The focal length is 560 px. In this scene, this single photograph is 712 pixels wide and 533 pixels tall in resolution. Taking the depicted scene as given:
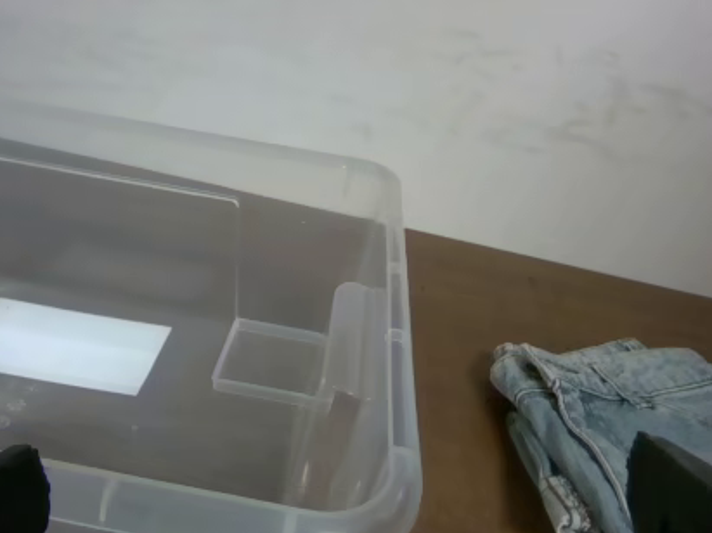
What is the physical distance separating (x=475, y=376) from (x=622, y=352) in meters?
0.121

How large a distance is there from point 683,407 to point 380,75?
39.2 centimetres

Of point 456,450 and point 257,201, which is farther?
point 257,201

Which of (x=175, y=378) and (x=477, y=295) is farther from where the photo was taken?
(x=477, y=295)

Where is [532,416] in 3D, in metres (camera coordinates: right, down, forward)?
(0.102, 0.087, 0.333)

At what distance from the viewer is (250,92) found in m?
0.594

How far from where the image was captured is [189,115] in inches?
24.19

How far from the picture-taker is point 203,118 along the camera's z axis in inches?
24.15

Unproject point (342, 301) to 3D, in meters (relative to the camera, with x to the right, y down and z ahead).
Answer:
(-0.007, 0.018, 0.280)

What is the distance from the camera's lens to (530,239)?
2.068 ft

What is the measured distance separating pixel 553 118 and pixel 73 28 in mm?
512

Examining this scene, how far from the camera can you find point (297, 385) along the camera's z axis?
1.207 feet

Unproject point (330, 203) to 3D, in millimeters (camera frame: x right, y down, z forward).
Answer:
(-18, -42, 376)

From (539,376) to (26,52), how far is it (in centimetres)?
62.4

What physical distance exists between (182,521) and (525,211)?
54.0 centimetres

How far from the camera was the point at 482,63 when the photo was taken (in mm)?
553

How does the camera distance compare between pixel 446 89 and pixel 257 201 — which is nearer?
pixel 257 201

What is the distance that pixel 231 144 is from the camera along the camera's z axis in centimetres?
37.1

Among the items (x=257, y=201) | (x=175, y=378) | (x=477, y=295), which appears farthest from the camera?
(x=477, y=295)

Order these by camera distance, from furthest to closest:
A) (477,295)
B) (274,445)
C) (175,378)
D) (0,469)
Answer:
1. (477,295)
2. (175,378)
3. (274,445)
4. (0,469)

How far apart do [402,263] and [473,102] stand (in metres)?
0.380

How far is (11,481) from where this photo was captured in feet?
0.250

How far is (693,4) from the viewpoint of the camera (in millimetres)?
509
